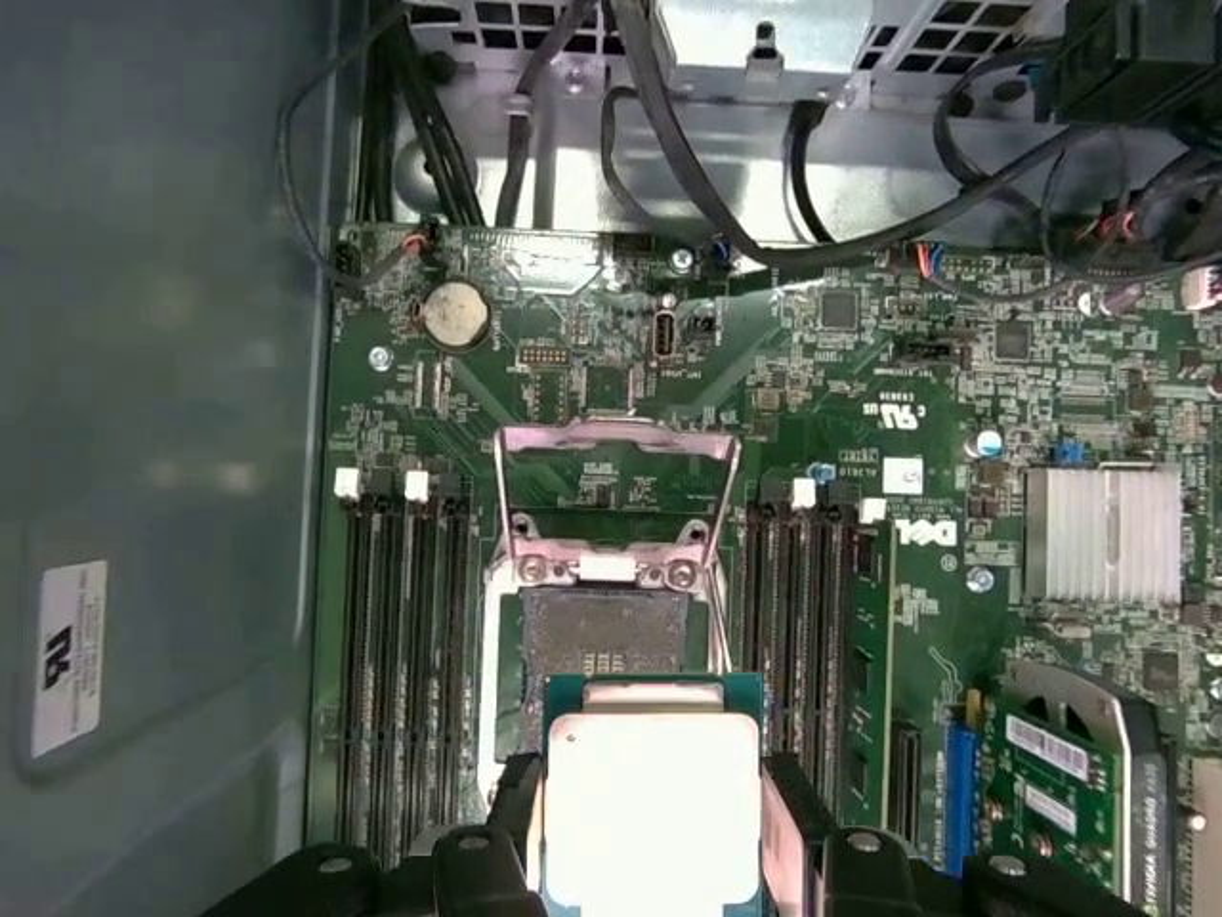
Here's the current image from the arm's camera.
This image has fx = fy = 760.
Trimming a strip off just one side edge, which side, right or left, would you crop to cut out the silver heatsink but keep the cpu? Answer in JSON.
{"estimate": "right"}
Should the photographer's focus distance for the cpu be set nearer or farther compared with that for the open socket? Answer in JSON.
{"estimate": "nearer"}
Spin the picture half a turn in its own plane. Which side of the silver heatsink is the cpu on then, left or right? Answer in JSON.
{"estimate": "right"}
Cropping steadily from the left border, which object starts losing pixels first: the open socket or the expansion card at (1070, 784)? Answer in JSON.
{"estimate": "the open socket"}
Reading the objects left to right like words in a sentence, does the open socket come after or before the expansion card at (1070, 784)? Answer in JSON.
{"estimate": "before"}
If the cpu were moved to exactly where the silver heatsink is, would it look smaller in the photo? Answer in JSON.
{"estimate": "yes"}
